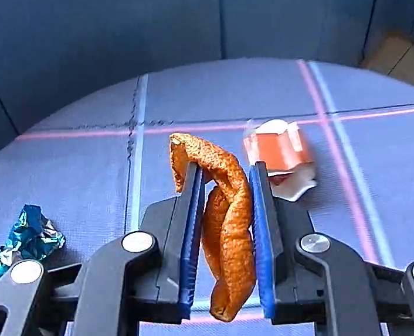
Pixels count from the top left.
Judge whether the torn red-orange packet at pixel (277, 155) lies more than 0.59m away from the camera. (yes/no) no
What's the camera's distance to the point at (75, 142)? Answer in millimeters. The point at (75, 142) sits about 304mm away.
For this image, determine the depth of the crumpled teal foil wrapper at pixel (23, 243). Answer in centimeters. Around 21.8cm.
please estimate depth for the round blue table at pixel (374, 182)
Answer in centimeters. 26.3cm, roughly.
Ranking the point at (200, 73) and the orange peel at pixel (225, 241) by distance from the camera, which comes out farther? The point at (200, 73) is the more distant one.
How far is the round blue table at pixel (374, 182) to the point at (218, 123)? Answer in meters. Best guess: 0.140m.
